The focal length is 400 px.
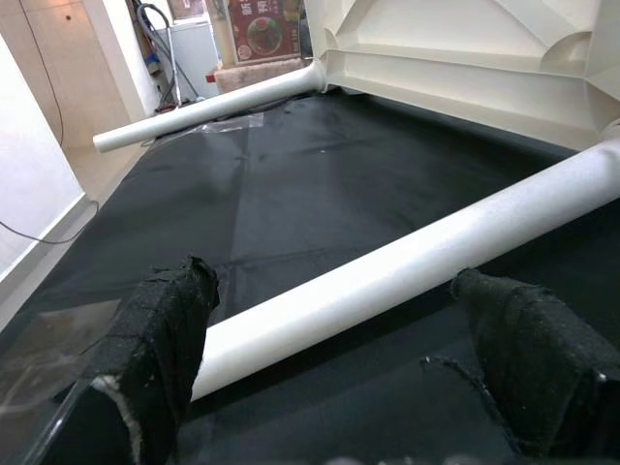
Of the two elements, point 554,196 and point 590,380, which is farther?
point 554,196

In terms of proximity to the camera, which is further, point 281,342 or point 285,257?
point 285,257

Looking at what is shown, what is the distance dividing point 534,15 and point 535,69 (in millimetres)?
39

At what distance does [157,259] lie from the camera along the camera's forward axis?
30.1 cm

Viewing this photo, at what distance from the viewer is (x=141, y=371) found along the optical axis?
6.3 cm

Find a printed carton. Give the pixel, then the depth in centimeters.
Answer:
(266, 23), 107.5 centimeters

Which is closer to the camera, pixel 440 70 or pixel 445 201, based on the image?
pixel 445 201

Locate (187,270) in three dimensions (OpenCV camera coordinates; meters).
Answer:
(-0.029, 0.009, 0.090)

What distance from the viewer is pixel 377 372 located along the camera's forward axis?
0.186 m

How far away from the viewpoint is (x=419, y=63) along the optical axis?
45.6cm

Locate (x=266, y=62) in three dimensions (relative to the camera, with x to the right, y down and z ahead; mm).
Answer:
(-134, -486, 1124)

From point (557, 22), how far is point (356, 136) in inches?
8.77

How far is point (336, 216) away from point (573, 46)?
0.684 feet

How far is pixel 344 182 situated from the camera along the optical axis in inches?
14.38

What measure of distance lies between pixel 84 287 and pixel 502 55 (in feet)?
1.268

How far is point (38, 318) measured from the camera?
0.855ft

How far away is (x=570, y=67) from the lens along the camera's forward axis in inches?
11.39

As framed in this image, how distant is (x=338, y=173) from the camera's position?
385 mm
